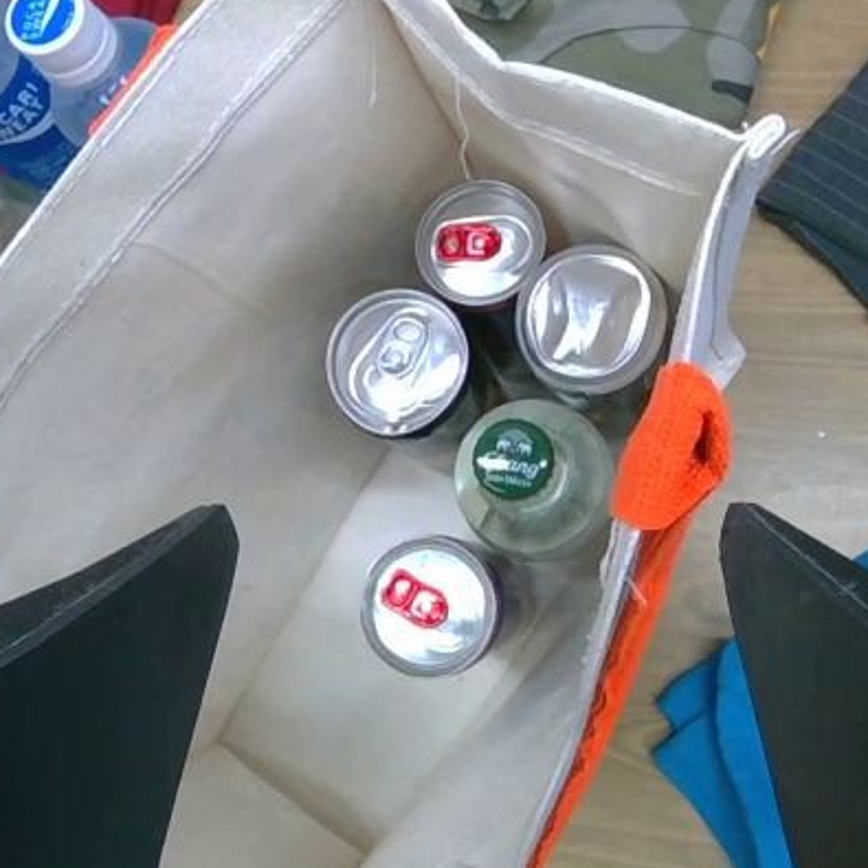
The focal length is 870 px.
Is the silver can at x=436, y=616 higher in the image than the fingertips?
No.
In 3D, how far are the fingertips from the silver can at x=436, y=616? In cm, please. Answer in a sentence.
Measured from the fingertips, the silver can at x=436, y=616 is 17.6 centimetres away.
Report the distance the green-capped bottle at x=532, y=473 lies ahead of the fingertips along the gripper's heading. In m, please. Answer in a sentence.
The approach depth from the fingertips to the green-capped bottle at x=532, y=473 is about 0.086 metres.
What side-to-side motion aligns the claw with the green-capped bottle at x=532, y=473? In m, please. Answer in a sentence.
The lateral shift required before the jaws line up with the green-capped bottle at x=532, y=473 is 0.015 metres to the right.
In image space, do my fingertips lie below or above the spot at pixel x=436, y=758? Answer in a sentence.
In the image, the fingertips are above the spot at pixel x=436, y=758.
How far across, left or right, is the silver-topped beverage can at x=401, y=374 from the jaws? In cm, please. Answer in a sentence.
The sideways correction needed to align the end effector with the silver-topped beverage can at x=401, y=374 is 3.2 centimetres to the left.
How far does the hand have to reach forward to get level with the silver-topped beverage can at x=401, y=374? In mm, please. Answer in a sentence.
Along the gripper's pointing direction, the silver-topped beverage can at x=401, y=374 lies ahead of the fingertips by 134 millimetres.
